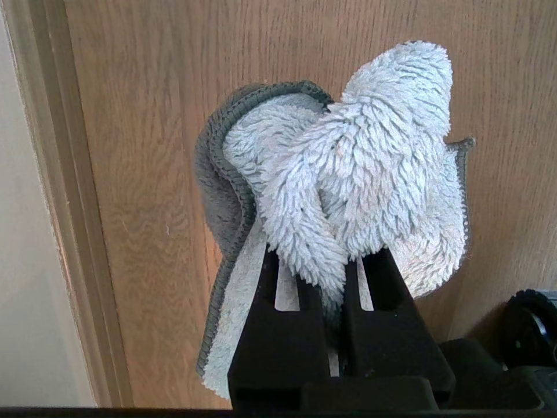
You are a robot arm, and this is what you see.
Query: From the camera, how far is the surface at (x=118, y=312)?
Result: 21.7 inches.
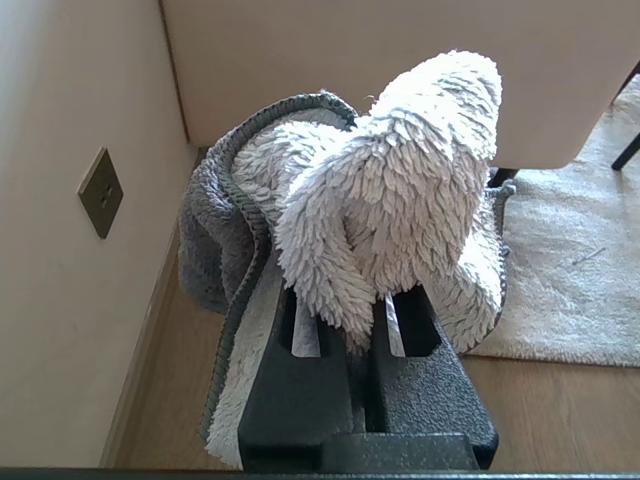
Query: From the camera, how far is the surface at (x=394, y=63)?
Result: 30.5 inches.
